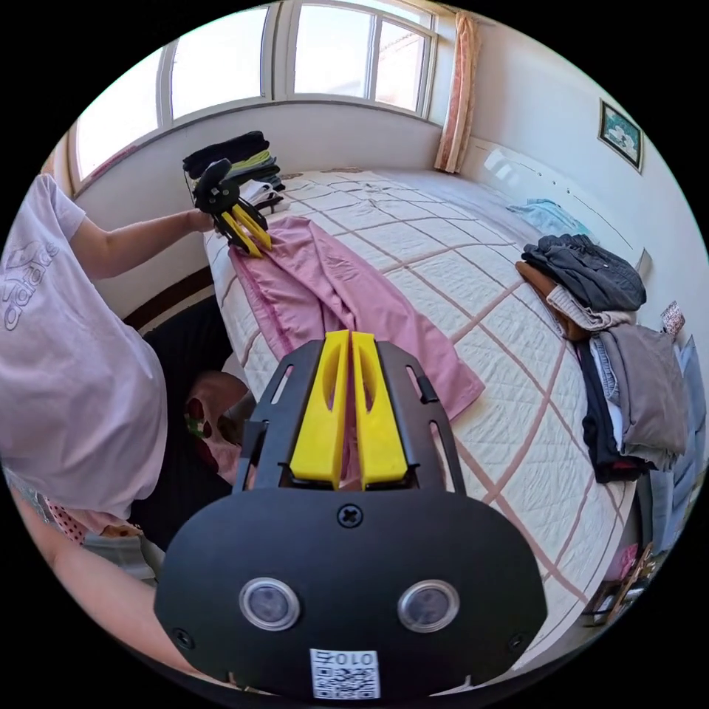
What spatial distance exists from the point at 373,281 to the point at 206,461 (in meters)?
0.529

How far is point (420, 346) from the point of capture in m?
0.274

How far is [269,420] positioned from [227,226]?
443 millimetres

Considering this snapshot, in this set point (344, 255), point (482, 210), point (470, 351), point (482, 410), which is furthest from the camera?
point (482, 210)

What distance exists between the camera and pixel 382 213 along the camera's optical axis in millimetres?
597

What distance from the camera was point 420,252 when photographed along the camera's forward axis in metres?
0.463

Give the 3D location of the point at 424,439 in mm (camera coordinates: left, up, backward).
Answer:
(-25, -28, -68)

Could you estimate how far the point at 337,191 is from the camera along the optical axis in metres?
0.722

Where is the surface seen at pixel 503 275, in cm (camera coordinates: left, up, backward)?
(-41.2, 23.8, -46.1)

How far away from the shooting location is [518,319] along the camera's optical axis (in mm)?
369

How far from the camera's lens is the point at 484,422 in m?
0.244

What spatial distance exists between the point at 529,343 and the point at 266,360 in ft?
1.624

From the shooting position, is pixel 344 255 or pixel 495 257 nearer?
pixel 344 255

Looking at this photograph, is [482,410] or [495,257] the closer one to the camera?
[482,410]

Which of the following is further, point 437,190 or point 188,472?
point 437,190

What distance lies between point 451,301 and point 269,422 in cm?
39.6

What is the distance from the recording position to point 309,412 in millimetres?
77

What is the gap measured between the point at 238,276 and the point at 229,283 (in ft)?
0.192

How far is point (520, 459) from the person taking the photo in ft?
0.704

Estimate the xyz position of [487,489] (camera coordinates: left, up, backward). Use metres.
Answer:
(-0.166, -0.160, -0.198)

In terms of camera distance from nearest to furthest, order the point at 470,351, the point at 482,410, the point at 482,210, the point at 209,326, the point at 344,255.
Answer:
the point at 482,410 → the point at 470,351 → the point at 344,255 → the point at 209,326 → the point at 482,210

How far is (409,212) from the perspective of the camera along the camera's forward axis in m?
0.628

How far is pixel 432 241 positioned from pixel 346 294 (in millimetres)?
376
